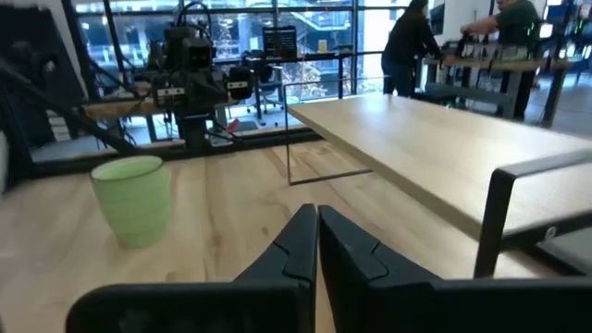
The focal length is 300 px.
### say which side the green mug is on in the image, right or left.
left

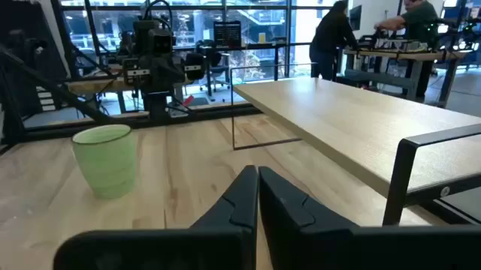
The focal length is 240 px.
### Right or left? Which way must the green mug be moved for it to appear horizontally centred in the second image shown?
right

